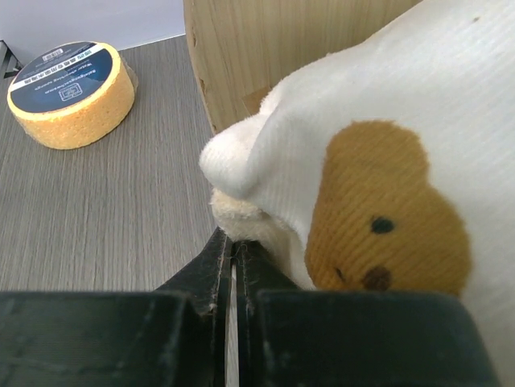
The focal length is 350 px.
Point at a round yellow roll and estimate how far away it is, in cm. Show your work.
Position in the image: (72, 90)
Edge pixels: (23, 128), (123, 61)
Size in pixels = √((123 − 23)² + (128 − 61)²) = 120 px
Actual size ≈ 10.3 cm
Distance from the camera = focal length × actual size / size in pixels = 350 × 10.3 / 120 = 30.0 cm
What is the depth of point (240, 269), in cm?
9.6
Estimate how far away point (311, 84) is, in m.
0.07
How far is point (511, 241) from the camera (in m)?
0.05
